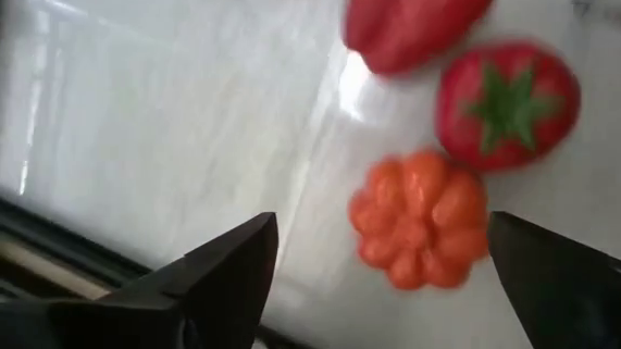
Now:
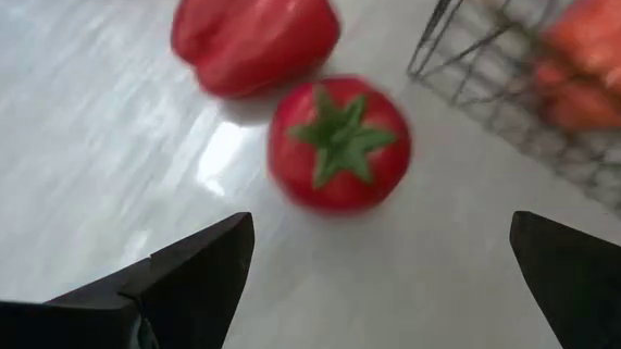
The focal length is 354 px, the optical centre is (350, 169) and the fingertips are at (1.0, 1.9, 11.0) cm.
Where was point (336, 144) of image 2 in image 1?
[501, 116]
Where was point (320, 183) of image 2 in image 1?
[486, 151]
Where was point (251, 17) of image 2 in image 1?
[412, 8]
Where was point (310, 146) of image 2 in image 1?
[476, 119]
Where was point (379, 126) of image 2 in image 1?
[545, 92]
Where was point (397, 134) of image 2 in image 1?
[564, 98]
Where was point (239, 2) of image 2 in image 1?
out of view
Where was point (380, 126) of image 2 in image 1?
[546, 92]
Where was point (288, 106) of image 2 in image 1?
[452, 77]
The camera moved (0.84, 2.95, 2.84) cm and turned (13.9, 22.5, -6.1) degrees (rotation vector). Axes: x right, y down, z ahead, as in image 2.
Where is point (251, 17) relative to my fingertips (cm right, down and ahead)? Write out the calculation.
In image 1: (412, 8)
Lens distortion: small
With the camera's turn undone = (412, 8) rotated by (-13.9, -22.5, 6.1) degrees = (283, 103)
Disparity in y = 103 - 17 = 86 px
Pixels from centre = 103 - 169 = -66 px
Depth = (focal length * move down - pixels from centre * move ahead) / disparity = (354 * 2.95 - (-66) * 2.84) / 86 = (1044.3 - (-187.44)) / 86 = 1231.74 / 86 = 14.3 cm
Right of the camera = (x - centre x) * depth / focal length = (251 - 350) * 14.3 / 354 = -4.0 cm
Down from the camera = (y - centre y) * depth / focal length = (17 - 169) * 14.3 / 354 = -6.1 cm
Offset = (right, down, depth) - fingertips = (-4.0, -6.1, 14.3) - (1.0, 1.9, 11.0) = (-5.0, -8.0, 3.3) cm
Between the fingers? no
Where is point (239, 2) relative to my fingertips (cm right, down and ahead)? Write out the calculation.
In image 1: out of view, so can't triangulate
Depth by eye ~ 14.5 cm
Right of the camera = (x - centre x) * depth / focal length = (239 - 350) * 14.5 / 354 = -4.5 cm
Down from the camera = (y - centre y) * depth / focal length = (2 - 169) * 14.5 / 354 = -6.8 cm
Offset = (right, down, depth) - fingertips = (-4.5, -6.8, 14.5) - (1.0, 1.9, 11.0) = (-5.5, -8.7, 3.5) cm
Between the fingers? no
